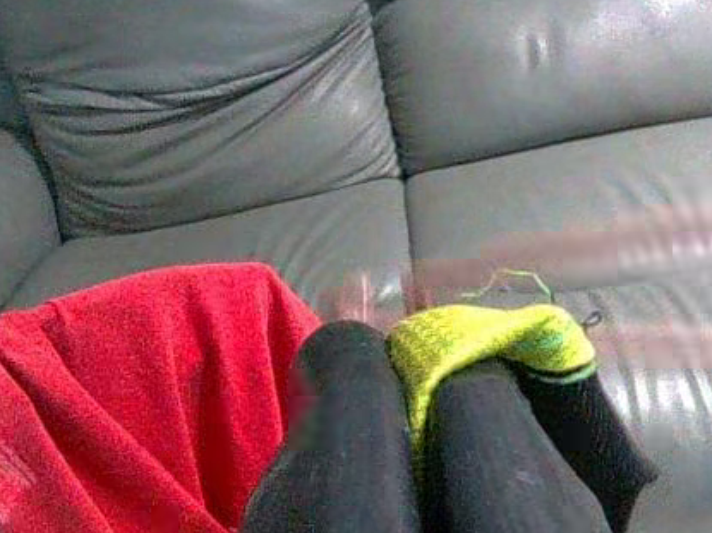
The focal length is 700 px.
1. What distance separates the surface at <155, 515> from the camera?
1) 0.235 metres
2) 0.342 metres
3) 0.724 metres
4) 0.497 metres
2) 0.342 metres
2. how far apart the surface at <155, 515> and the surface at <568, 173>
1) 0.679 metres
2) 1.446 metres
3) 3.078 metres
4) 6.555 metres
1) 0.679 metres
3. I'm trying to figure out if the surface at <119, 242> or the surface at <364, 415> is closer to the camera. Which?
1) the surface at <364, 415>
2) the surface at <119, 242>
1) the surface at <364, 415>
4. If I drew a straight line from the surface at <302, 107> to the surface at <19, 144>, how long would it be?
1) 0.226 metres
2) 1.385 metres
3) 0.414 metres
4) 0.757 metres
3) 0.414 metres
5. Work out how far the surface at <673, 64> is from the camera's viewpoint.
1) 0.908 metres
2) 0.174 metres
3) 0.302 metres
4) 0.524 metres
1) 0.908 metres
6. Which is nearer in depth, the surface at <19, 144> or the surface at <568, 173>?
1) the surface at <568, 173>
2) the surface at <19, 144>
1) the surface at <568, 173>
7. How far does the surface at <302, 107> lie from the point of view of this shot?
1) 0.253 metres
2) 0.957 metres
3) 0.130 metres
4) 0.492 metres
2) 0.957 metres
